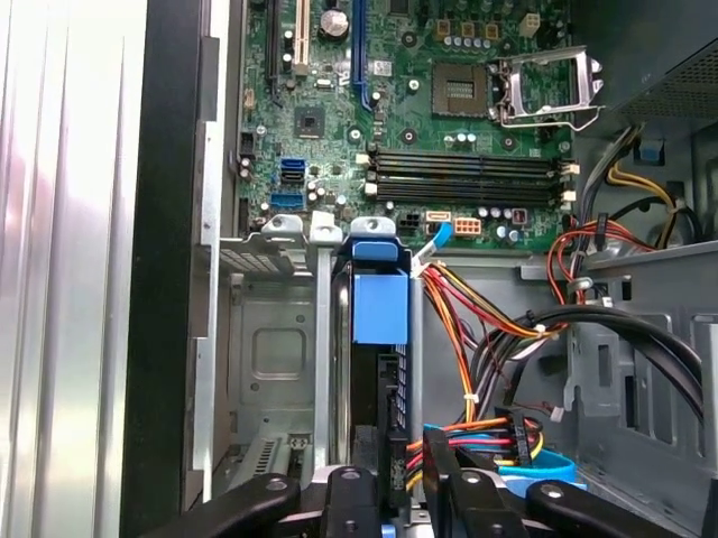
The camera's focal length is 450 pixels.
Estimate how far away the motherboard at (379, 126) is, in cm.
33.6
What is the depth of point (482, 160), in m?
0.328
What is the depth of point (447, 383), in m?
0.329
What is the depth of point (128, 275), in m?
0.319
